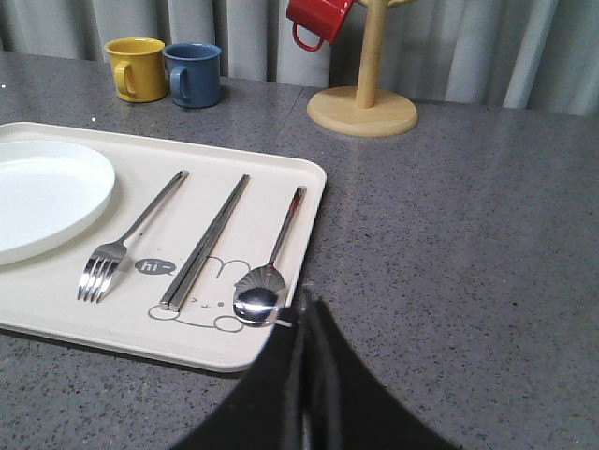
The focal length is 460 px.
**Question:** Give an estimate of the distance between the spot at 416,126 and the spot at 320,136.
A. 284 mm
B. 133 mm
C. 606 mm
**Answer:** B

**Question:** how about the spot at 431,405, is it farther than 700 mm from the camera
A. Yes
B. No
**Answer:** B

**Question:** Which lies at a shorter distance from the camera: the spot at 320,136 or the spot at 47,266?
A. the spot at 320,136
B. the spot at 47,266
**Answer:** B

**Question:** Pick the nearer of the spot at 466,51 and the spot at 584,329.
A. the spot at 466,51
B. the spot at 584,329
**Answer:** B

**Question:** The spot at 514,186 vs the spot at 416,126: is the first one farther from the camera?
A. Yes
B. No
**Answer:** B

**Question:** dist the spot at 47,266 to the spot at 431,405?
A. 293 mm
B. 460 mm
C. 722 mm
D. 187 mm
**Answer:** A

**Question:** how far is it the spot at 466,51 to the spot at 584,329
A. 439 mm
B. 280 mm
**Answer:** A

